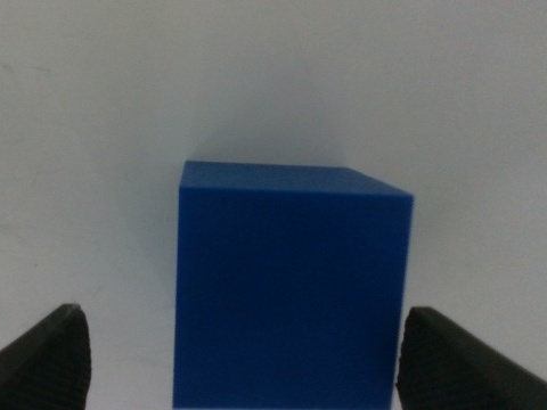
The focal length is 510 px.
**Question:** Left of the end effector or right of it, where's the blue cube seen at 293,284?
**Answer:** Right for the blue cube seen at 293,284.

